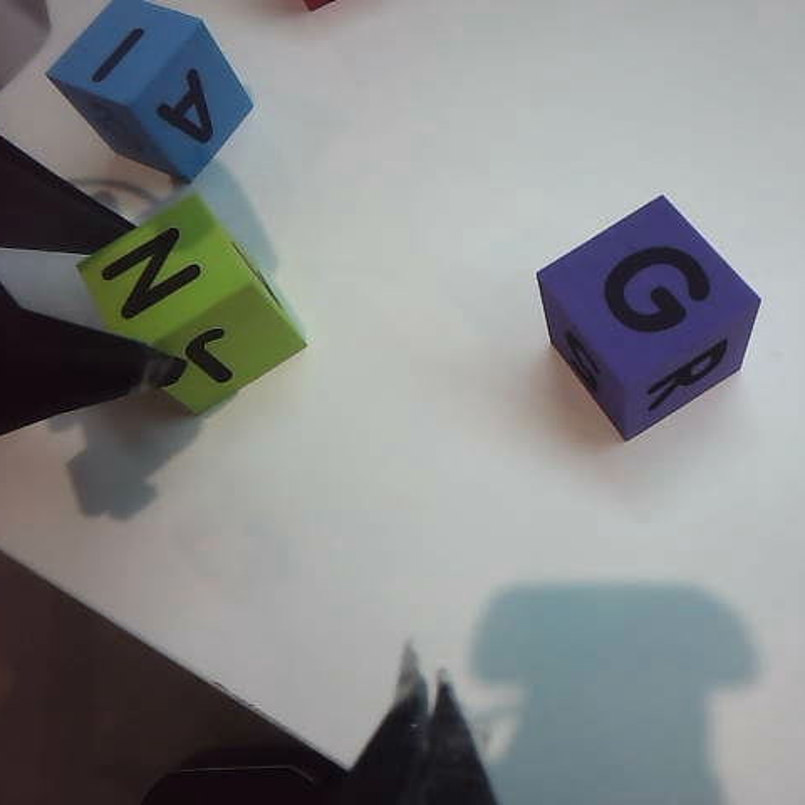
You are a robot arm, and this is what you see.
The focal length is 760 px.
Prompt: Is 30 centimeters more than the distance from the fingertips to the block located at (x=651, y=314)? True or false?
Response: True

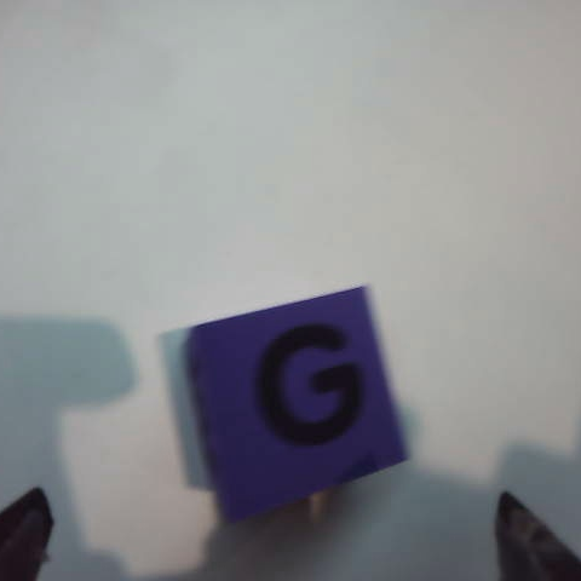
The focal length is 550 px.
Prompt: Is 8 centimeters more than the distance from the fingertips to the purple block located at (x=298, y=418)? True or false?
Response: True

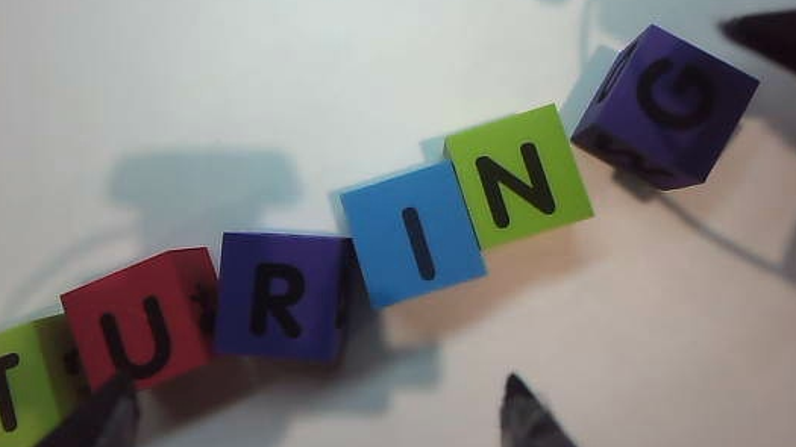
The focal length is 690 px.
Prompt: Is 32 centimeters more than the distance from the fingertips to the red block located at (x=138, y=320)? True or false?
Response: True

